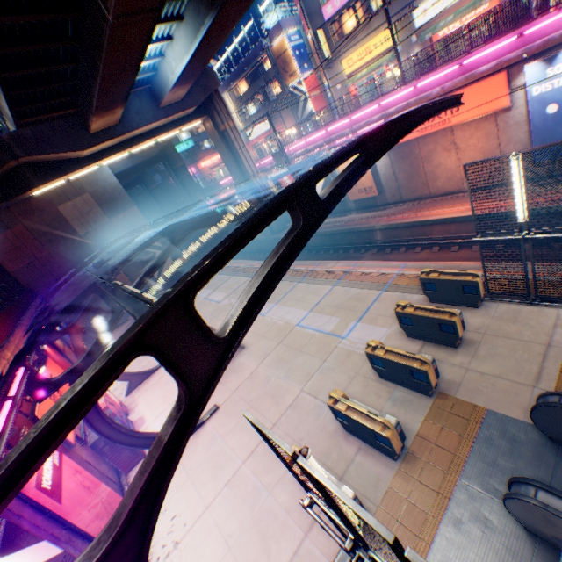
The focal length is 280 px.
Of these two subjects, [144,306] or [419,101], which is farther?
[419,101]

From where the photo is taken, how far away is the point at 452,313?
27.8ft

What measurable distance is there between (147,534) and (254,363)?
384 inches

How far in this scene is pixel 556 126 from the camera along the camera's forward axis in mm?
12562

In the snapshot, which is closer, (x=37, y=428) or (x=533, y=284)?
(x=37, y=428)

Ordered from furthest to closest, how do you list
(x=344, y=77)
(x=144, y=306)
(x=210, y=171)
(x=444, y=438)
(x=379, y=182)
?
(x=210, y=171) > (x=344, y=77) > (x=379, y=182) > (x=444, y=438) > (x=144, y=306)

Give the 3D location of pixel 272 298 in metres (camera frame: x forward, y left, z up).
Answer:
(17.88, 0.53, -1.09)

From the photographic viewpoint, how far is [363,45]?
1025 inches

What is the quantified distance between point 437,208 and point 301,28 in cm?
3174

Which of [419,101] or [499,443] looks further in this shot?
[419,101]

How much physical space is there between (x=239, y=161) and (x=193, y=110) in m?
5.46

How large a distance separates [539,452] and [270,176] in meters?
10.5

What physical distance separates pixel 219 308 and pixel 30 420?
491 inches

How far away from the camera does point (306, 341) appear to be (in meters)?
12.8

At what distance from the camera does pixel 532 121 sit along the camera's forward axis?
12984 millimetres

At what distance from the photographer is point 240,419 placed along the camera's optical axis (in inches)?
421

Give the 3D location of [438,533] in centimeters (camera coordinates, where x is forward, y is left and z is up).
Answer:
(571, -320, -513)

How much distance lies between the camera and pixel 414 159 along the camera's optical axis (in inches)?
715

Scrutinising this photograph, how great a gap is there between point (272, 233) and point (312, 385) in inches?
857

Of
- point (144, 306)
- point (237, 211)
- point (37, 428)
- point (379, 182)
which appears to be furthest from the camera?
point (379, 182)

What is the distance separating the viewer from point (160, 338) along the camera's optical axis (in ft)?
11.1

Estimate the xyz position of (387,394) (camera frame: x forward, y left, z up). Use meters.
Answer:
(8.73, -3.32, -3.53)

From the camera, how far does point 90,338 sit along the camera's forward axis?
820 inches
